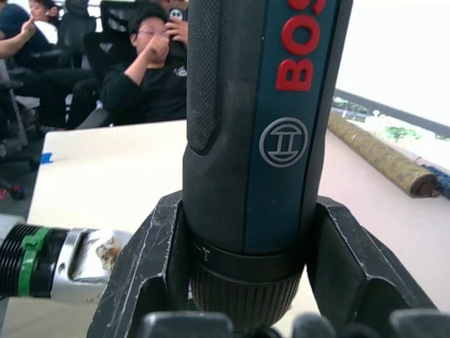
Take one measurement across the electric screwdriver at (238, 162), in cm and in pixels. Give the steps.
Physical size ≈ 3.4 cm
Opposite edges: (184, 161), (321, 166)
Size in pixels = √((321 − 184)² + (166 − 161)²) = 137 px
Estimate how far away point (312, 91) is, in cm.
6.0
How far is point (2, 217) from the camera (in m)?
0.206
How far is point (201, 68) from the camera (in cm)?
6.1
